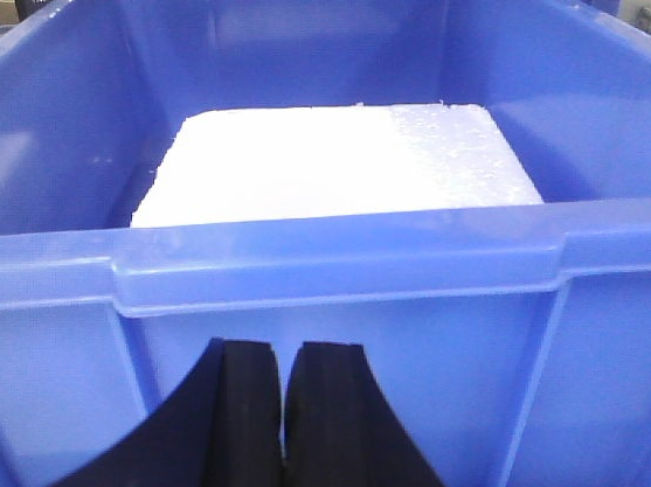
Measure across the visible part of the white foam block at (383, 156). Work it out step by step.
Real size: about 24.1 cm
Edges: (157, 170), (512, 149)
Apparent size = sqrt((512 - 157)^2 + (170 - 149)^2) = 356 px
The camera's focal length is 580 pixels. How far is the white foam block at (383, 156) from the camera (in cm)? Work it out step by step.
Depth = focal length * real size / apparent size = 580 * 24.1 / 356 = 39.3 cm
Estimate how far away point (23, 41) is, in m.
0.34
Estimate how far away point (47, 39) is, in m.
0.38
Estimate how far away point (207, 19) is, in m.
0.56
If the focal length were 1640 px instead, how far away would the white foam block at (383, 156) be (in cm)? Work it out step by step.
Depth = focal length * real size / apparent size = 1640 * 24.1 / 356 = 111.0 cm
